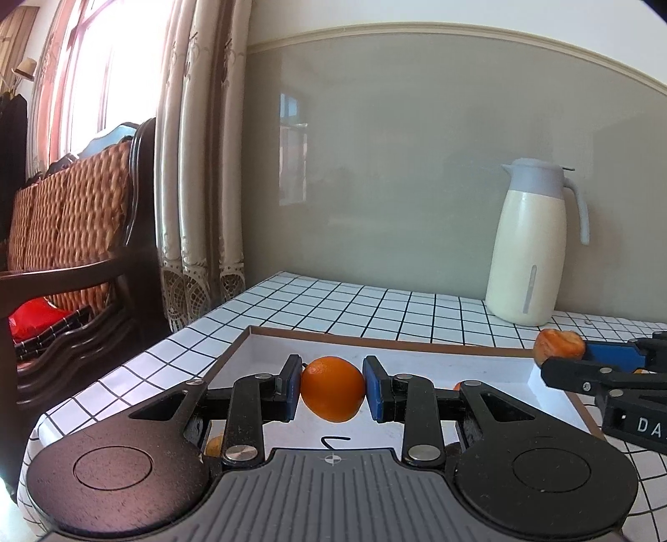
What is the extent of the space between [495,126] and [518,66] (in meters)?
0.16

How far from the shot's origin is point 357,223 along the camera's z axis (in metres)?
0.62

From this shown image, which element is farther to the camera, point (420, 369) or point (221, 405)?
point (420, 369)

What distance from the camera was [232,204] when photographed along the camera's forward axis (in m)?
0.62

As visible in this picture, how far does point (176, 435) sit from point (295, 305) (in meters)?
0.45

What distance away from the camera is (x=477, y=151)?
0.50 metres

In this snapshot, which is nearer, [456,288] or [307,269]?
[456,288]

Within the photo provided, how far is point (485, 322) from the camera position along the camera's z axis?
0.47 metres

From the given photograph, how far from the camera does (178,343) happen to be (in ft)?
1.22

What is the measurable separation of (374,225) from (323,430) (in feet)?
1.46

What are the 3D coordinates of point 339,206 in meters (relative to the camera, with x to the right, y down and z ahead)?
(0.012, -0.168, 0.623)

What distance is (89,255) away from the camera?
65.8 centimetres

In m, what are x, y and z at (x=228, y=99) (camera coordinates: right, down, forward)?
(-0.220, -0.396, 0.538)

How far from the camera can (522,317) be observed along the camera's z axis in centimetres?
44.3

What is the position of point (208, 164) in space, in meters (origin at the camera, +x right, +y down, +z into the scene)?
(-0.264, -0.260, 0.582)

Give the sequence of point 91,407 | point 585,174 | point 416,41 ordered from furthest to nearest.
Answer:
point 416,41
point 585,174
point 91,407

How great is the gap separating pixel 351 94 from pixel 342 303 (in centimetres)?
42.1

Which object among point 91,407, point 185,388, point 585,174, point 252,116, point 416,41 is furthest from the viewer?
point 252,116

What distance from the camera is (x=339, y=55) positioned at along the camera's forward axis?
0.53 m

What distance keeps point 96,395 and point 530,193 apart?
25.19 inches

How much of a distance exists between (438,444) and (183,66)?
0.75m

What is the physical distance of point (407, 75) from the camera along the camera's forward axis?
499mm

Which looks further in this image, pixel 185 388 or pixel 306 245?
pixel 306 245
